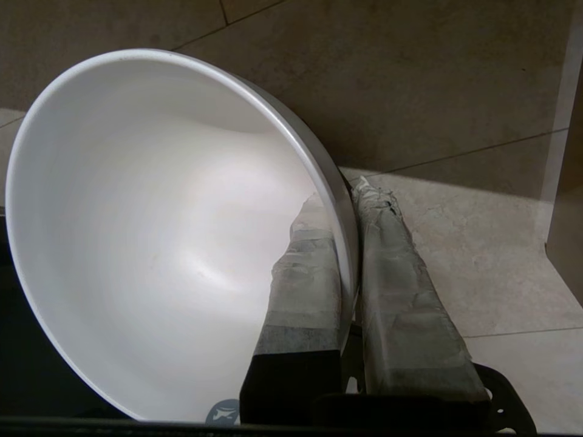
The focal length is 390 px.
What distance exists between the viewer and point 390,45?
2.070ft

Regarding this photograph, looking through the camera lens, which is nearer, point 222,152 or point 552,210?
point 222,152

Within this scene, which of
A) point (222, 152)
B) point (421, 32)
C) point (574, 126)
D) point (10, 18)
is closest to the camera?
point (222, 152)

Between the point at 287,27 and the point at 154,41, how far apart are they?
0.929 ft

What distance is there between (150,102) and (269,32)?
64.0 centimetres

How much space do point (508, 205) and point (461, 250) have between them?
0.354 ft

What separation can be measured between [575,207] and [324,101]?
0.419 metres

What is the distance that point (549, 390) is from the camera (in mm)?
662

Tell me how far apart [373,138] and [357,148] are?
0.109ft

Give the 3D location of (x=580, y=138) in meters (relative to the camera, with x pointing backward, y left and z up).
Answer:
(-0.475, -0.367, 0.102)

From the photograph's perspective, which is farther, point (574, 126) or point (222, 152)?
point (574, 126)

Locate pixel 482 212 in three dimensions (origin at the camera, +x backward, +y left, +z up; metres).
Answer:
(-0.637, -0.320, 0.010)

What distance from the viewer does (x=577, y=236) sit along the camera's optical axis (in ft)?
1.467

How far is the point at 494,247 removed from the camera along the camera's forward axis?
2.110 ft

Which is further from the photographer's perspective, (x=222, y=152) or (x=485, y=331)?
(x=485, y=331)

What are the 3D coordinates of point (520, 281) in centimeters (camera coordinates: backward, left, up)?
(-64.0, -38.9, -10.7)

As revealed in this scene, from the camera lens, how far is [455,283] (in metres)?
0.681

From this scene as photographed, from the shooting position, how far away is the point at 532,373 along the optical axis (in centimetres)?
66.6

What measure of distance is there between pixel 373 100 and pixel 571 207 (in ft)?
1.117

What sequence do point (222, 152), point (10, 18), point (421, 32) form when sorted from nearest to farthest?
point (222, 152)
point (421, 32)
point (10, 18)

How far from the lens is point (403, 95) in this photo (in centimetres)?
64.1

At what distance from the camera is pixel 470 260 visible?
66.3 centimetres

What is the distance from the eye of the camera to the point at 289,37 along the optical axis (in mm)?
690
